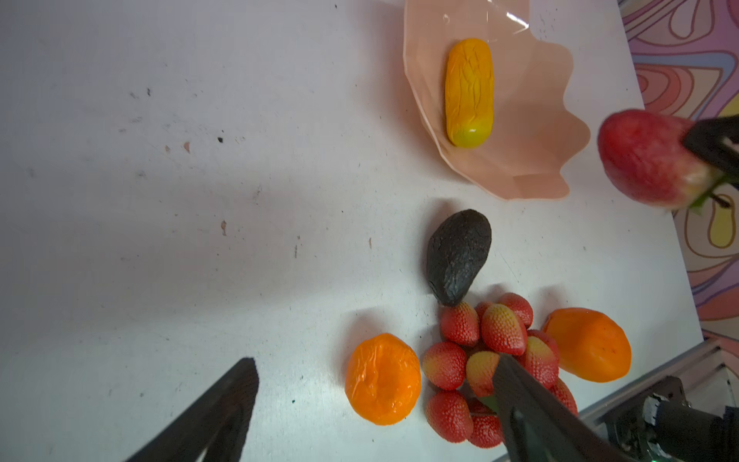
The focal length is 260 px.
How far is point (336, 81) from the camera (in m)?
0.26
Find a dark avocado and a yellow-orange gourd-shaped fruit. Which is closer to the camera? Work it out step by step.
Dark avocado: at (458, 251), depth ≈ 22.9 cm
Yellow-orange gourd-shaped fruit: at (468, 92), depth ≈ 26.8 cm
Compare the depths: 22.9 < 26.8
Closer: dark avocado
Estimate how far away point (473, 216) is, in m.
0.24
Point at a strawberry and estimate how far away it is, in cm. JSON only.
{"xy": [445, 358], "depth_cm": 22.0}
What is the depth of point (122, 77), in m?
0.19
